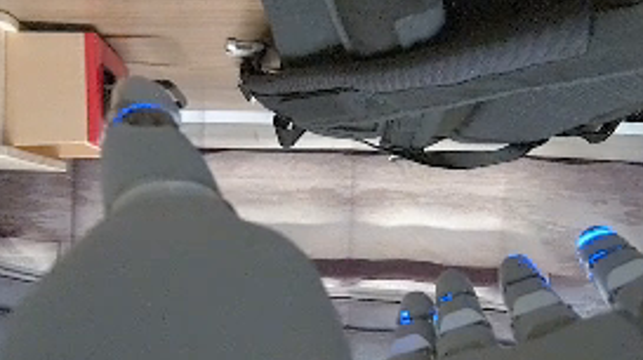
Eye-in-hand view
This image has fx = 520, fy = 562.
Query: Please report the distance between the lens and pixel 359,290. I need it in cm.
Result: Pixel 359,290 has a depth from the camera of 87.1 cm.
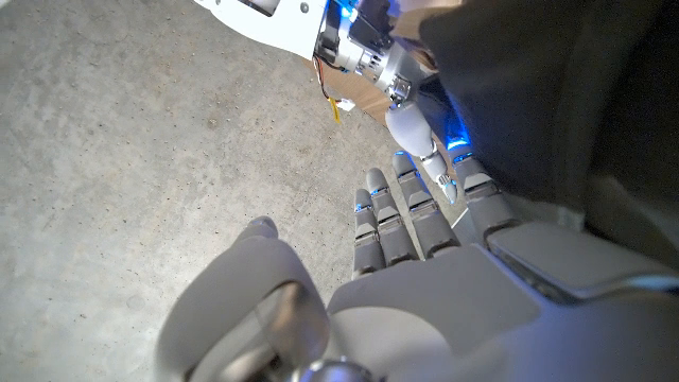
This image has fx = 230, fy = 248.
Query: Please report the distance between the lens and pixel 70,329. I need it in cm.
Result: Pixel 70,329 has a depth from the camera of 70.2 cm.
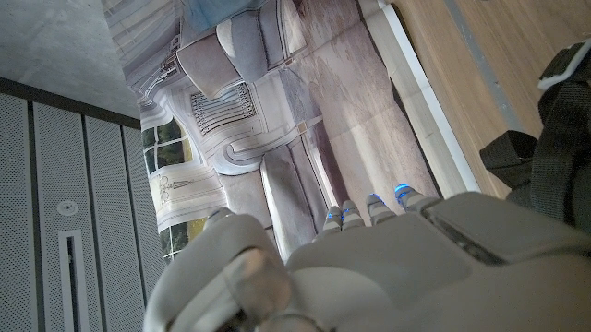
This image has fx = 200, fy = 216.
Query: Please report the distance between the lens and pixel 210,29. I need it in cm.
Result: Pixel 210,29 has a depth from the camera of 63.5 cm.
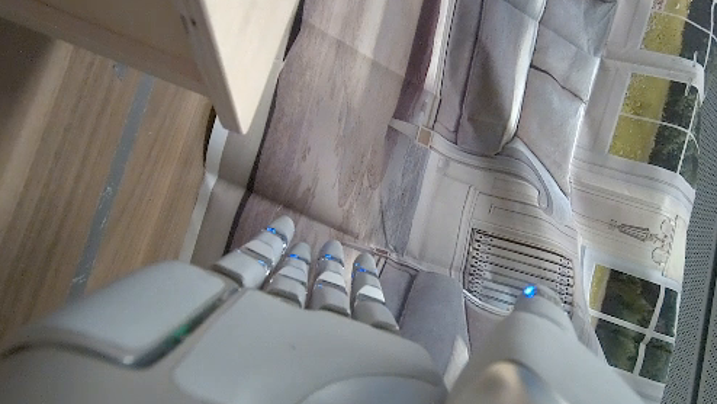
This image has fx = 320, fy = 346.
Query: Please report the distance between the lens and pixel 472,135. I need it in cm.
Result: Pixel 472,135 has a depth from the camera of 55.1 cm.
